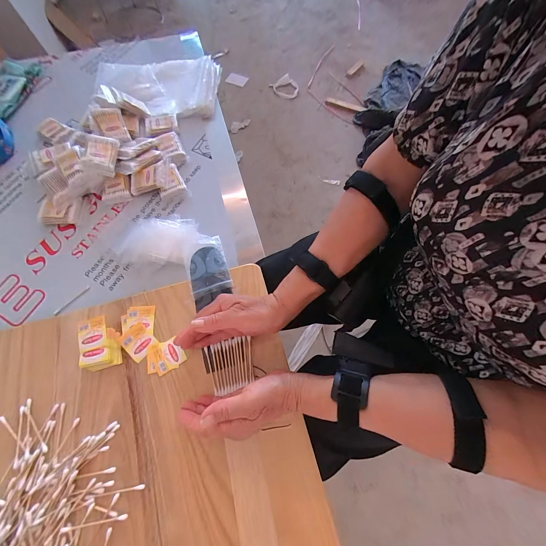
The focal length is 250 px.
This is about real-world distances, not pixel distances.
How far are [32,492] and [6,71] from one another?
0.946 metres

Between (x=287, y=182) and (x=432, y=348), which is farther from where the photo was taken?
(x=287, y=182)

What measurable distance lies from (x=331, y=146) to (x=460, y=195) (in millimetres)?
1158

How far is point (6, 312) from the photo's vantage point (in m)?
0.436

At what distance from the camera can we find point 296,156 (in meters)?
1.176

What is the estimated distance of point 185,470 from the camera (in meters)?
0.304

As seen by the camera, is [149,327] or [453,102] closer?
[453,102]

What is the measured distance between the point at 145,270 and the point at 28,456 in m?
0.285

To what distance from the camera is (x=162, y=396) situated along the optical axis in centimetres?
33.6

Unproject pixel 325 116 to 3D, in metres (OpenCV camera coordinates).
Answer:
(0.261, -0.777, 1.228)

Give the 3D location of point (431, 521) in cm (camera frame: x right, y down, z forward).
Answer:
(43.8, 68.4, 68.2)

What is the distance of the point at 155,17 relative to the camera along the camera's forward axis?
168.2cm

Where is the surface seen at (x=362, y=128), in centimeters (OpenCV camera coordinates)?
(42.9, -69.4, 119.2)

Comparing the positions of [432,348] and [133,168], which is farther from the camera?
[133,168]

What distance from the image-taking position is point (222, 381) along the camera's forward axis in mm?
341

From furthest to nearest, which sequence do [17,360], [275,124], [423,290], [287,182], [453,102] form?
[275,124]
[287,182]
[17,360]
[423,290]
[453,102]

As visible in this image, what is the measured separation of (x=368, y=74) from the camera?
129.8 centimetres

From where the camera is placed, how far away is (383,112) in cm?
113.6

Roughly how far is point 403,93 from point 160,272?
1456 millimetres

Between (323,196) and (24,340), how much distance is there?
101.4cm

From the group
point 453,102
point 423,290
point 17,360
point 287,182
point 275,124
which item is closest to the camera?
point 453,102

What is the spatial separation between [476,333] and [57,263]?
2.103 ft

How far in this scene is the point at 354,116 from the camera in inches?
47.54
